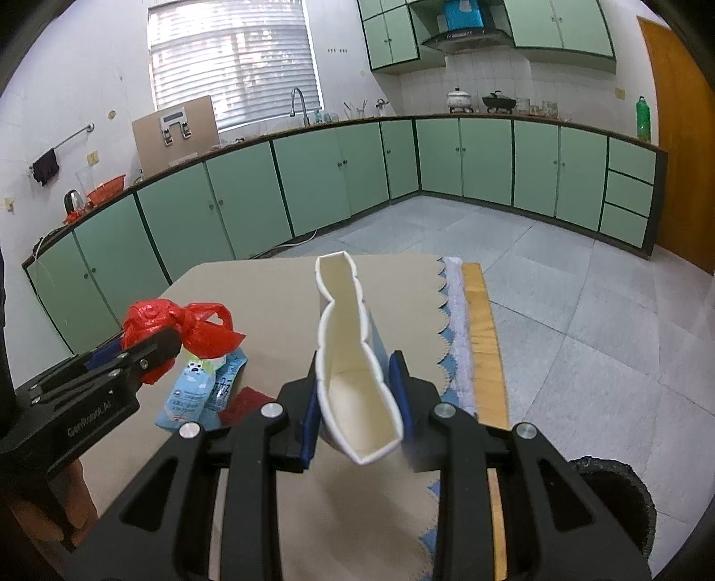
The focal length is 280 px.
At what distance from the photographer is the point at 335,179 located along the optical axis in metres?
1.819

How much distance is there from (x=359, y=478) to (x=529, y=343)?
901 millimetres

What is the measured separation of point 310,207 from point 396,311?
1.640 metres

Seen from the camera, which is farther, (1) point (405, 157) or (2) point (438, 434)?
(1) point (405, 157)

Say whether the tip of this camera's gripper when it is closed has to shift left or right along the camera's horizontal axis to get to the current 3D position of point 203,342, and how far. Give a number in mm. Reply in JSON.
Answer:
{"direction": "left", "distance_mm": 104}

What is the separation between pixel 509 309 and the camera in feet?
3.240

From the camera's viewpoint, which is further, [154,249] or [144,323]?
[154,249]

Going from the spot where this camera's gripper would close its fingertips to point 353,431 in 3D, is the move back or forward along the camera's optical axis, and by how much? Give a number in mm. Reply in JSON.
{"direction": "back", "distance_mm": 49}

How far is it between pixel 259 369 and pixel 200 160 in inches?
58.05

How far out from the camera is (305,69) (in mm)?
1763

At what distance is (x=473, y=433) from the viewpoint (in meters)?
0.064

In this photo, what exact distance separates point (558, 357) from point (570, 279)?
55.6cm

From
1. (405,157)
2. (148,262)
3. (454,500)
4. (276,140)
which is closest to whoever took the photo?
(454,500)

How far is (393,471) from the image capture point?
158mm

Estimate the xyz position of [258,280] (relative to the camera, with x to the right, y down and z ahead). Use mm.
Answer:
(-162, -19, 416)

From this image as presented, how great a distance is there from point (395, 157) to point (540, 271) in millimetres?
1514

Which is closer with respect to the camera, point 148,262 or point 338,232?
point 148,262

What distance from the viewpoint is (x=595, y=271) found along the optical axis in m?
1.072

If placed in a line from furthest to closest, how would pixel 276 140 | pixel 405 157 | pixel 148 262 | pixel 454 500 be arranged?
pixel 405 157
pixel 276 140
pixel 148 262
pixel 454 500

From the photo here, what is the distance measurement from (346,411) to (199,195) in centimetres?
161.1

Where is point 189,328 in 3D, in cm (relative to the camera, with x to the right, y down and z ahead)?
(-11.2, 2.3, 15.4)

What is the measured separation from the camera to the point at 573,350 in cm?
74.2

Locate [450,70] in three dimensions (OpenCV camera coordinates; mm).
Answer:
(884, -2161, 1905)

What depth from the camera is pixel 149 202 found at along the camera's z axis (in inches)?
43.26

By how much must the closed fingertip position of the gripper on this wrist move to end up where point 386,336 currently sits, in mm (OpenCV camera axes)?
(26, 7, 143)

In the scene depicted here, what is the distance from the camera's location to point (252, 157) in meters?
1.394

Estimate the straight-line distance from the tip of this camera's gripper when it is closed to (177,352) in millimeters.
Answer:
115
